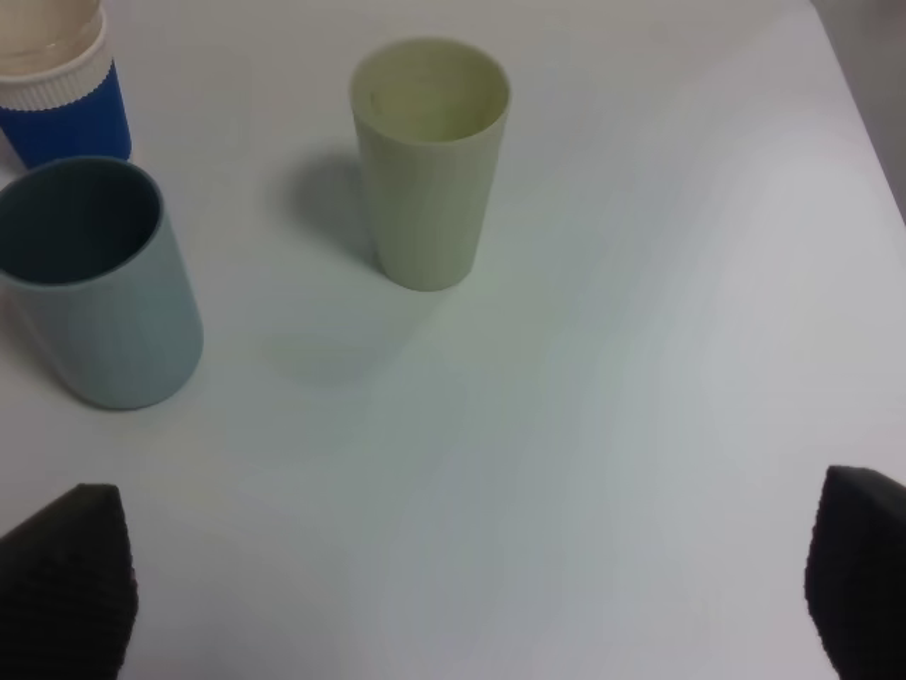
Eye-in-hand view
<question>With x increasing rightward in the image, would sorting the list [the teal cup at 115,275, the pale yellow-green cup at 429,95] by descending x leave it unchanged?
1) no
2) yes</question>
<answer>1) no</answer>
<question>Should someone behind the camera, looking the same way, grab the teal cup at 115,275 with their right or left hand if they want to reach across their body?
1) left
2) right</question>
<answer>2) right</answer>
